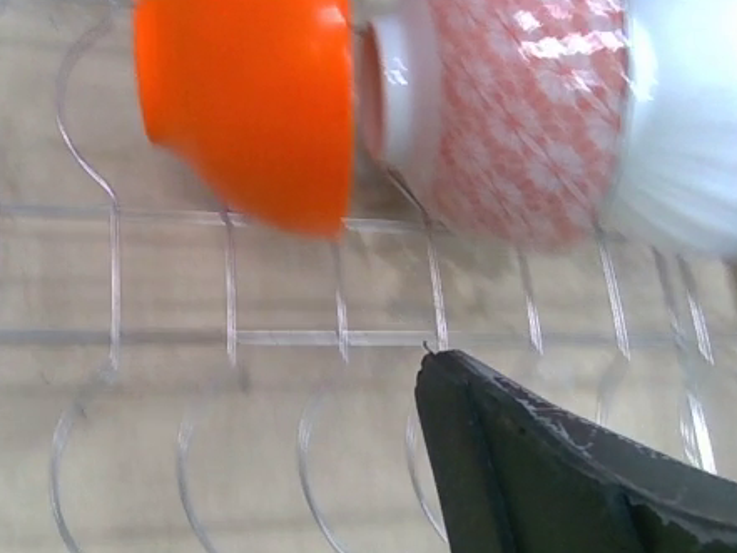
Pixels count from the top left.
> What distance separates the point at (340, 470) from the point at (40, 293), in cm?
They're about 13.2 centimetres apart.
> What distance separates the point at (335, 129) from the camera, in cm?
Looks like 17.8 centimetres.
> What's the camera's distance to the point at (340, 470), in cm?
Close to 28.2 centimetres.
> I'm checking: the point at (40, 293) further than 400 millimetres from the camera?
no
